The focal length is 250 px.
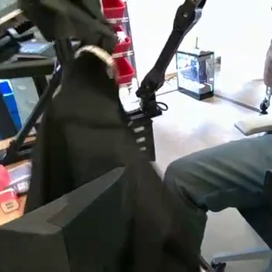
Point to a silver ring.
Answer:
[97, 52]

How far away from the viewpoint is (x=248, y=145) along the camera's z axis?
745 mm

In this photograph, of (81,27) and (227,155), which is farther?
(227,155)

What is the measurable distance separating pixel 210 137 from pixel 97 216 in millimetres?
1964

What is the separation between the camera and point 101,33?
25.9 cm

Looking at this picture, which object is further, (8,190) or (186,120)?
(186,120)

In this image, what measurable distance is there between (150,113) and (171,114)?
1.584 metres

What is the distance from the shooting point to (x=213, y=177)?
719 mm

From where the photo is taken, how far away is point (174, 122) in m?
2.271

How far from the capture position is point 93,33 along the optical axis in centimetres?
25.8

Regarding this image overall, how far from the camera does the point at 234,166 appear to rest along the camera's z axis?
0.703 meters

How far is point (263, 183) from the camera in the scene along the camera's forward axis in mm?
647

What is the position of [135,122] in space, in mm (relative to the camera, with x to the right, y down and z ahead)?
(-1, -49, 871)

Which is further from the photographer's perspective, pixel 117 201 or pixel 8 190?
pixel 8 190

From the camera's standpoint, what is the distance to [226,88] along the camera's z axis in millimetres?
2919

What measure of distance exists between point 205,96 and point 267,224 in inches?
89.05

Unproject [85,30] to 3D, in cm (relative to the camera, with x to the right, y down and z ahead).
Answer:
(-5.0, -10.7, 25.8)

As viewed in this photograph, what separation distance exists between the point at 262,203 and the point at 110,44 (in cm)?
61.8
